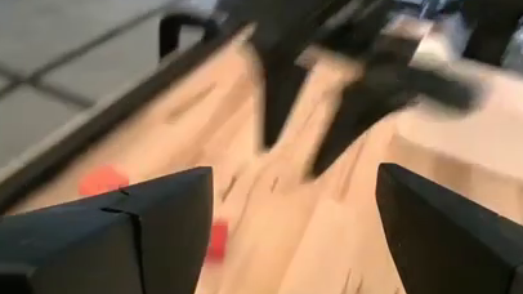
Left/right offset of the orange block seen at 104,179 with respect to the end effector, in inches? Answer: About 5.5 inches to the left, I think.
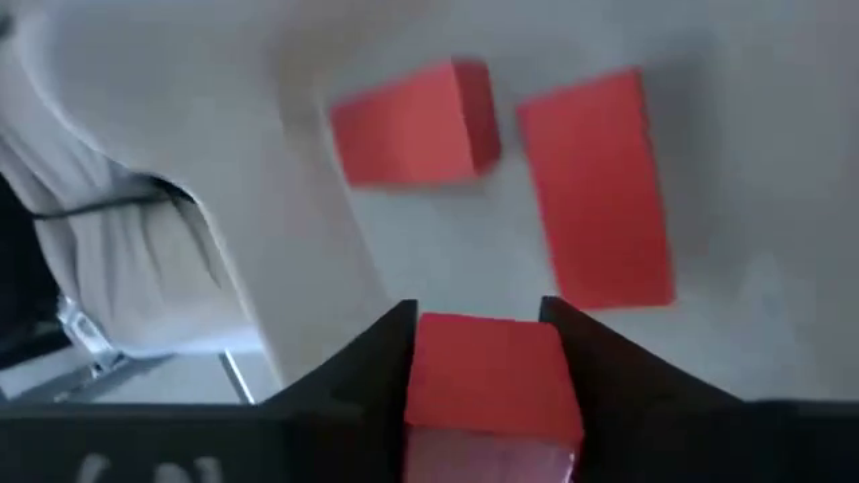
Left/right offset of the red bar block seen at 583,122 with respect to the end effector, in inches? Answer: About 1.2 inches to the right, I think.
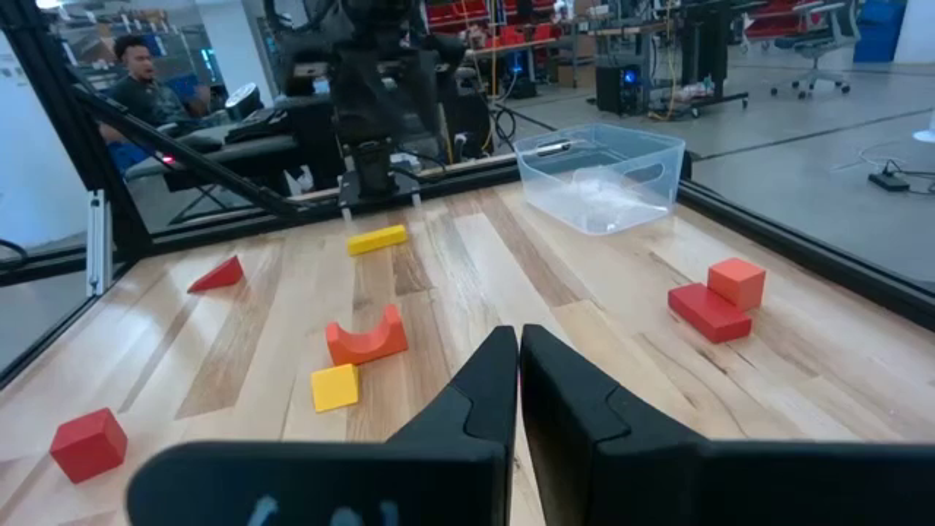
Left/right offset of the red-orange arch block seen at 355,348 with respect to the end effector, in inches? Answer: About 4.2 inches to the left, I think.
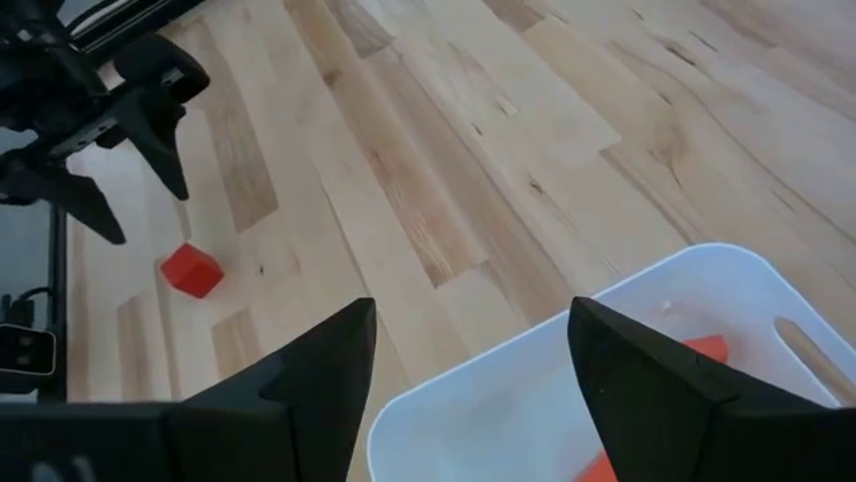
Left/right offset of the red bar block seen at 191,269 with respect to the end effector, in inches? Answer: About 8.2 inches to the left, I think.
